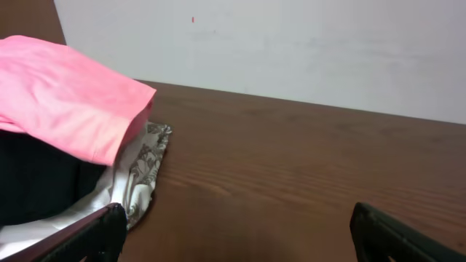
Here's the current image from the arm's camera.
In this wrist-cam shot, is the pink fabric at (71,102) on the left or the right side of the fingers?
left
Along the approach axis only, how far from the fingertips to the pink fabric at (71,102) (mm)? Digits only.
142
